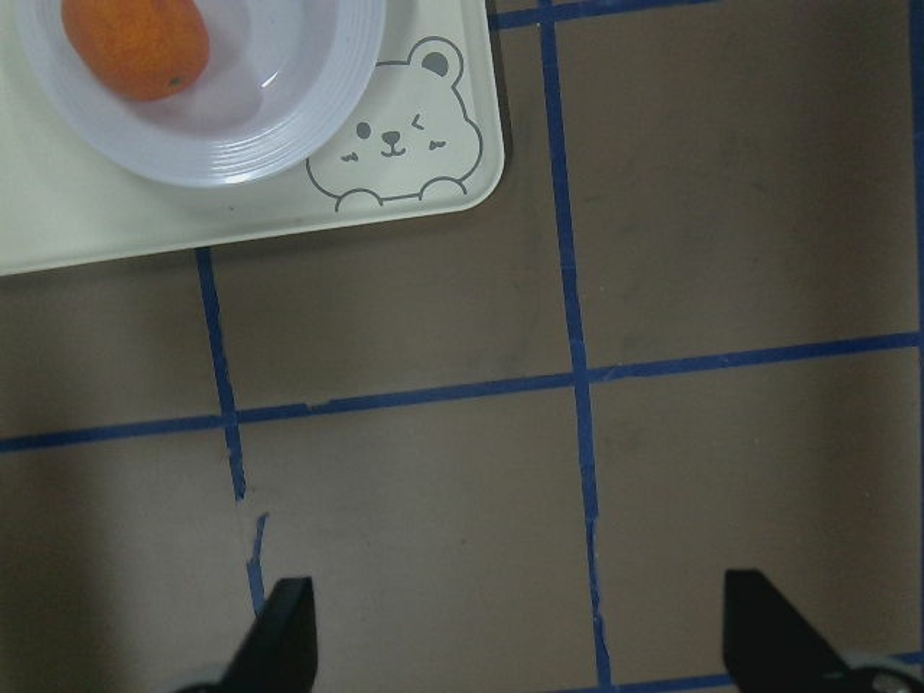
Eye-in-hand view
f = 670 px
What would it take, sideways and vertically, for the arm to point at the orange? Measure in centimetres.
19.6 cm to the left and 20.2 cm up

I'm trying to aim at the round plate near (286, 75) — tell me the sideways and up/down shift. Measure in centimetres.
12.8 cm to the left and 20.1 cm up

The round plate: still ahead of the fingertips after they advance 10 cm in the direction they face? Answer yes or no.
yes

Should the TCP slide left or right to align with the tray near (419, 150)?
left

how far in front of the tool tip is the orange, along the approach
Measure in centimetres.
~24.2 cm

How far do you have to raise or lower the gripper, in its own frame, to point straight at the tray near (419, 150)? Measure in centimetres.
15.3 cm up

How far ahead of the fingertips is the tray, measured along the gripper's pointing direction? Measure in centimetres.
~29.5 cm

